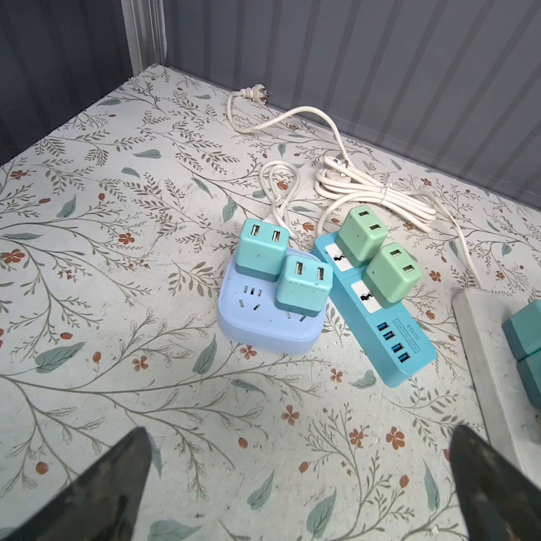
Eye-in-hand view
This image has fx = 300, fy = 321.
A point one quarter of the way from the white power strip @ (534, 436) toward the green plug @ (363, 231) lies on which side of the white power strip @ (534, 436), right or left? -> Left
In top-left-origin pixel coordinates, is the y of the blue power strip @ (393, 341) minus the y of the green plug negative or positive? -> Positive
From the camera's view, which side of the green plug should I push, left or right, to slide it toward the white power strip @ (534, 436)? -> Left
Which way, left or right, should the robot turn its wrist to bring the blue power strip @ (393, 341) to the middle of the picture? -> Right
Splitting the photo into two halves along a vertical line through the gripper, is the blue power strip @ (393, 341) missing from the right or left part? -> Left
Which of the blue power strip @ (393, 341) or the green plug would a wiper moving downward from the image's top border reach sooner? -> The green plug
